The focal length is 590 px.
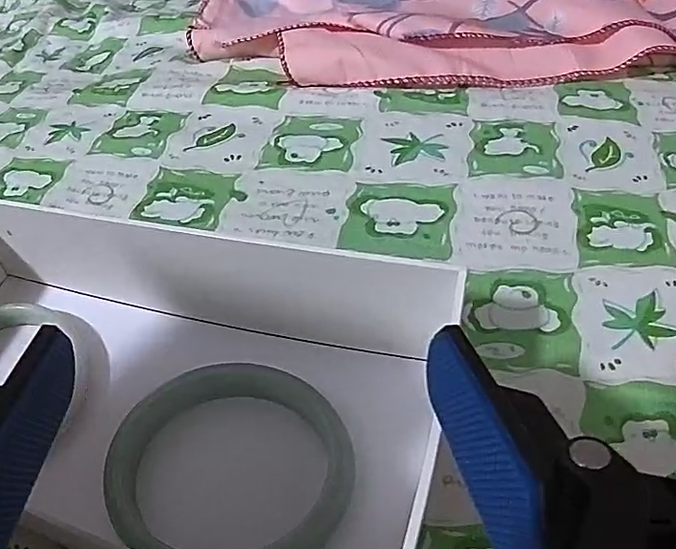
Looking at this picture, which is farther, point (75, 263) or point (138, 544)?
point (75, 263)

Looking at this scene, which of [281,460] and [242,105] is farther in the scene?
[242,105]

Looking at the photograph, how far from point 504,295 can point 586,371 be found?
0.042 m

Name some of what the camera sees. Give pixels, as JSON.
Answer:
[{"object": "greener bangle", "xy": [121, 470]}, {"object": "pale bangle", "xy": [35, 316]}]

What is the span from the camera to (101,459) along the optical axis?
0.549ft

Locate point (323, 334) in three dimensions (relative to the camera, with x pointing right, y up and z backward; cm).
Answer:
(-0.5, -1.9, -18.9)

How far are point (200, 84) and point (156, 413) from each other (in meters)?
0.209

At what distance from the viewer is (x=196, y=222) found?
242 mm

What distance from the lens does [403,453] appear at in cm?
16.5

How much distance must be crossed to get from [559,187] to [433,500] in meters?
0.144

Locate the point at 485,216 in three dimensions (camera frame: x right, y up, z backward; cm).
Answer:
(5.9, 2.2, -23.1)

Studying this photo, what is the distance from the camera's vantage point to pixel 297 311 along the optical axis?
0.183 m

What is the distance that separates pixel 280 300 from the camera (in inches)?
7.12

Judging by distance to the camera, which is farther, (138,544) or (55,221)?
(55,221)

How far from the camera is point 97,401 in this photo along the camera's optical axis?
0.181m

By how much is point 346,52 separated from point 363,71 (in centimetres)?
1.4

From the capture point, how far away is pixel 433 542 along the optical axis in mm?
147

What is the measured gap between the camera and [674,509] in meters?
0.072
